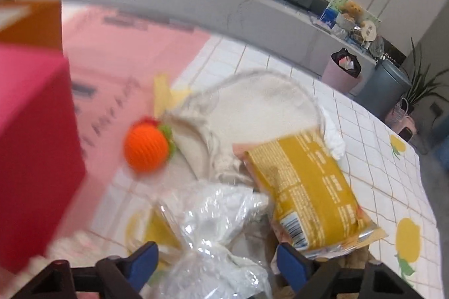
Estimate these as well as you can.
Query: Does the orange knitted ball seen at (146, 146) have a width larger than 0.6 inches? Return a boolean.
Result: true
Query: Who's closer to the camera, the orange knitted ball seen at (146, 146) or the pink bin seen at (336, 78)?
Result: The orange knitted ball sits closer.
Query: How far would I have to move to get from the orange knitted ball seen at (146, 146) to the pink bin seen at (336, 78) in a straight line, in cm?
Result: Around 124.7 centimeters.
